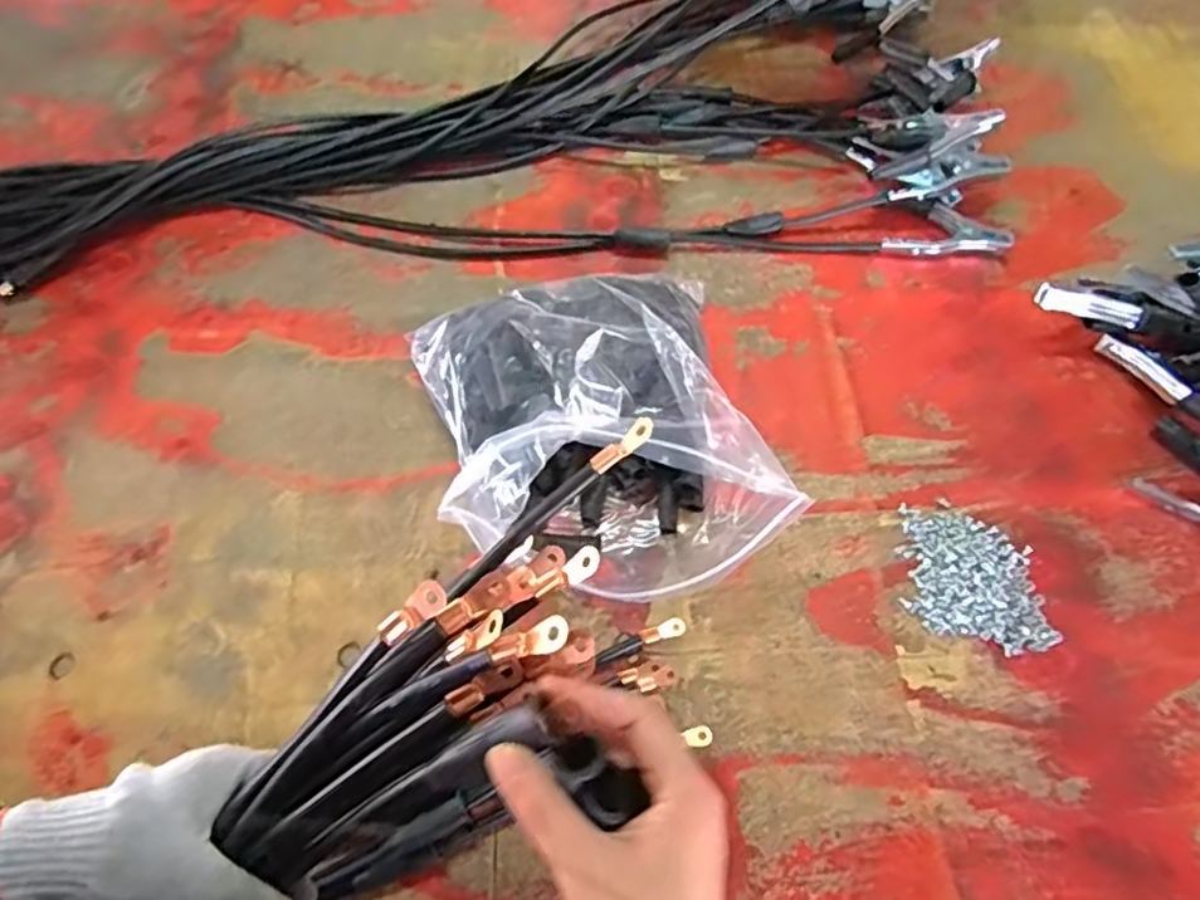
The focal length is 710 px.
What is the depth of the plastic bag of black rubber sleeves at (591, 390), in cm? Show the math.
Edges: (439, 502), (810, 502)
Real size ≈ 32.2 cm
Size in the image = 810 − 439 = 371 px
Distance from the camera = focal length × real size / size in the image = 710 × 32.2 / 371 = 61.6 cm
